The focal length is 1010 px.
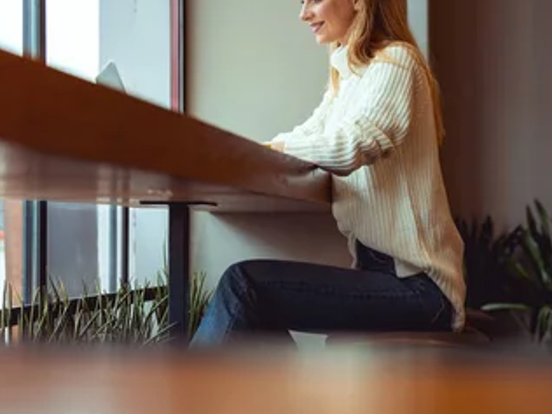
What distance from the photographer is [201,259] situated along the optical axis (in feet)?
11.9

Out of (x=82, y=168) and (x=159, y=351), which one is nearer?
(x=159, y=351)

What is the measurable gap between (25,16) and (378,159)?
1287mm

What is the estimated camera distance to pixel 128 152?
519mm

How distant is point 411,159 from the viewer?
86.6 inches

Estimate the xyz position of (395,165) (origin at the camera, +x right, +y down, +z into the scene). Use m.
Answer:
(0.26, -0.09, 2.20)

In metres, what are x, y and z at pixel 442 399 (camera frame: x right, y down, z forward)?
(0.05, 0.05, 0.28)

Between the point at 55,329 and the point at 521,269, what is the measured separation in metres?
2.54

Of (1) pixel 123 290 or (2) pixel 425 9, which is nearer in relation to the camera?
(1) pixel 123 290

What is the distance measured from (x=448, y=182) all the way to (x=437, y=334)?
10.2 ft

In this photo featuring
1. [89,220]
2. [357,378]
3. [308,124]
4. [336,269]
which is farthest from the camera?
[89,220]

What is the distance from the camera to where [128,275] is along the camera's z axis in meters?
3.74

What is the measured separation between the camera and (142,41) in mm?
3700

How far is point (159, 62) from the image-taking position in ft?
12.0

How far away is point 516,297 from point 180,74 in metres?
1.97

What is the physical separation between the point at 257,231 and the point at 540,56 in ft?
6.90

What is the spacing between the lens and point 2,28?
267cm

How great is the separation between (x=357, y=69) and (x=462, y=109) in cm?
277

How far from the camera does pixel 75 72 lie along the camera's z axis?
459 mm

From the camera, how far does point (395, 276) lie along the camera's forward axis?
2.10 m

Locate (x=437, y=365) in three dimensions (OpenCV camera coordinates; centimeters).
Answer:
(5, 5, 32)

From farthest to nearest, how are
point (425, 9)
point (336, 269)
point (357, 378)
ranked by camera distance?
point (425, 9) > point (336, 269) > point (357, 378)

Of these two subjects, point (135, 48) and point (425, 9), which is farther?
point (425, 9)
